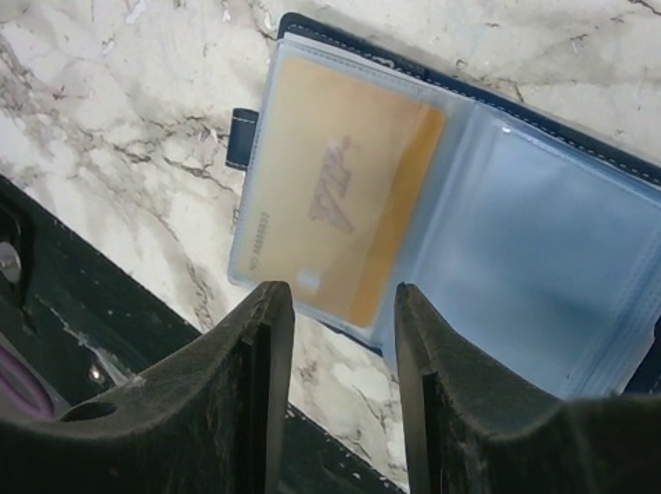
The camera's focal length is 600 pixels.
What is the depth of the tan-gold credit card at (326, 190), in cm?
20.1
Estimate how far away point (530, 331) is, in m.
0.176
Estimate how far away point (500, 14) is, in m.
0.172
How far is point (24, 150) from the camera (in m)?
0.363
